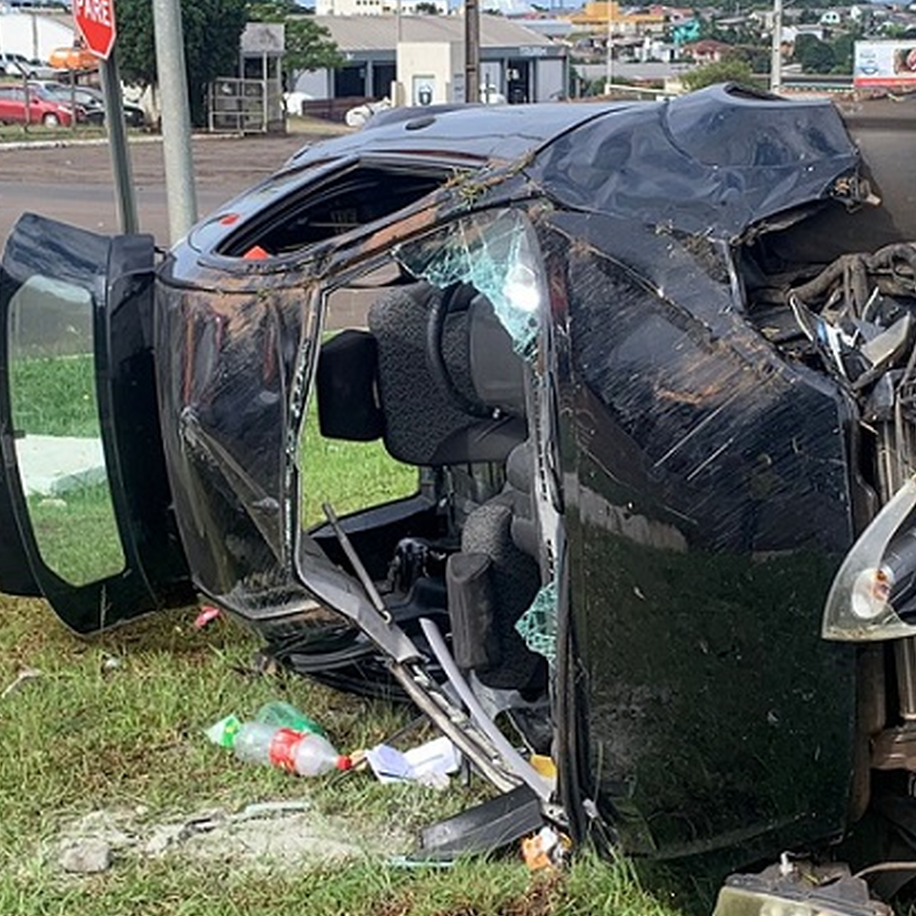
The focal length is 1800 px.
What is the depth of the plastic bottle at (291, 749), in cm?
476.6
